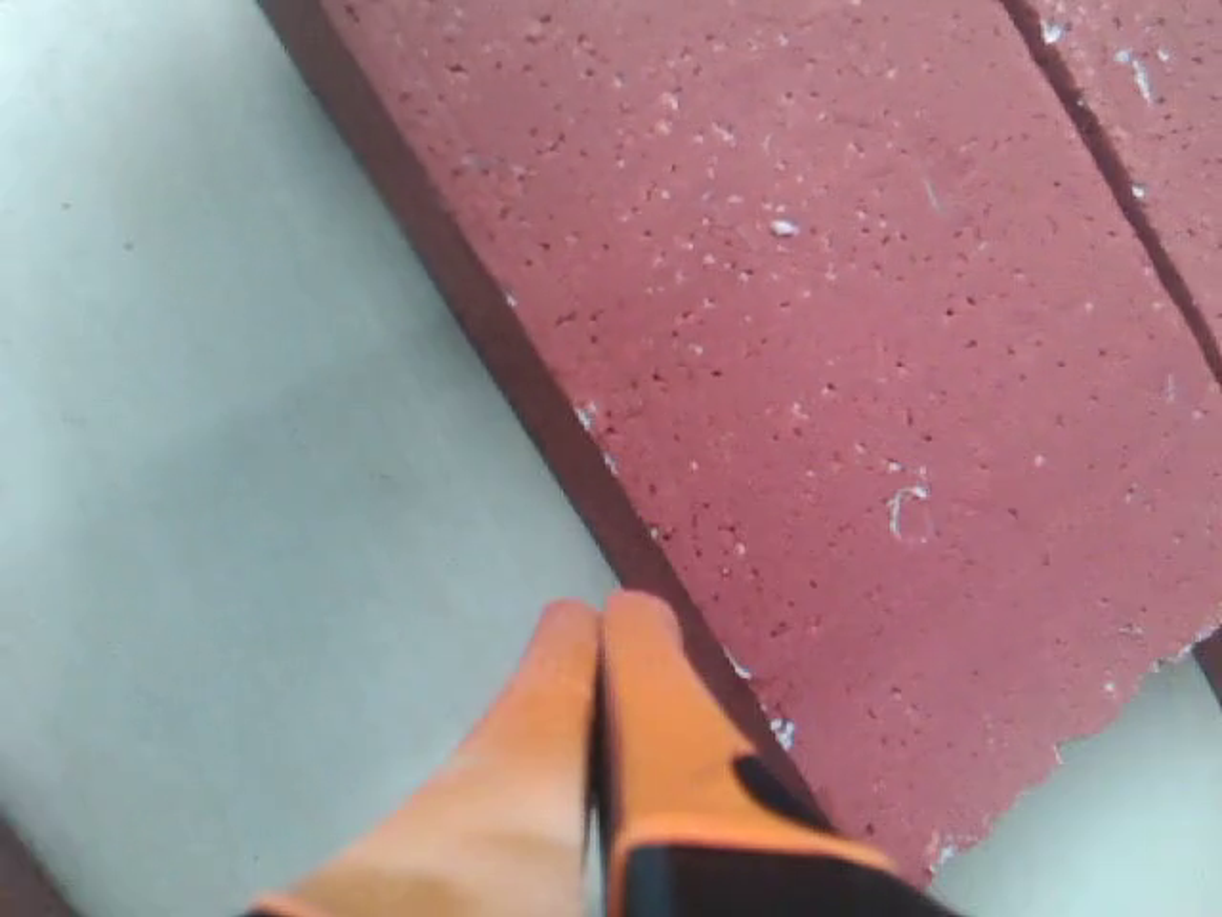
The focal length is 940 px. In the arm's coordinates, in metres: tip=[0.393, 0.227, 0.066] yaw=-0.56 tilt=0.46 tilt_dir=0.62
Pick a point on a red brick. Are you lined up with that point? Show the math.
Red brick: at (905, 425)
Going straight down, the gripper lands at: (524, 592)
Gap right in the image ≈ 0.064 m
Gap up in the image ≈ 0.037 m
Image right, in the arm's axes = (cos(yaw), sin(yaw)) = (cos(-0.56), sin(-0.56)) = (0.847, -0.531)
Image up, in the arm's axes = (-sin(yaw), cos(yaw)) = (0.531, 0.847)
Move = gap right * image right + gap up * image up = 0.064 * (0.847, -0.531) + 0.037 * (0.531, 0.847) = (0.074, -0.003) m
Goal = tip + move = (0.393, 0.227) + (0.074, -0.003) = (0.467, 0.224) m
Distance to move = sqrt(0.074^2 + (-0.003)^2) = 0.074 m
Lined up (within 0.02 m)? 0.074 >= 0.02, so no
